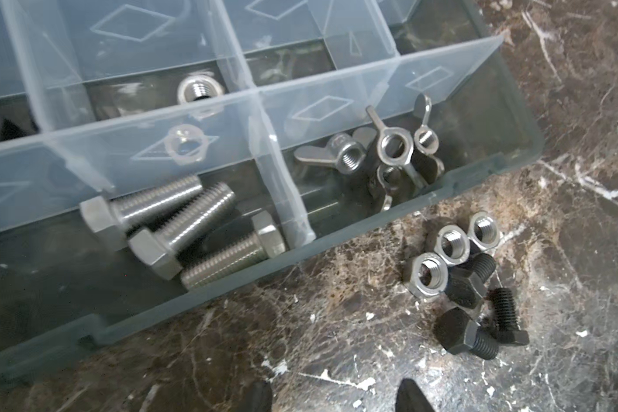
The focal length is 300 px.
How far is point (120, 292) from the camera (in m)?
0.14
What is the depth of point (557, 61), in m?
0.26
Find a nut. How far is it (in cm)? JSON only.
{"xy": [195, 91], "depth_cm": 16.4}
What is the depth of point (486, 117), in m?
0.19
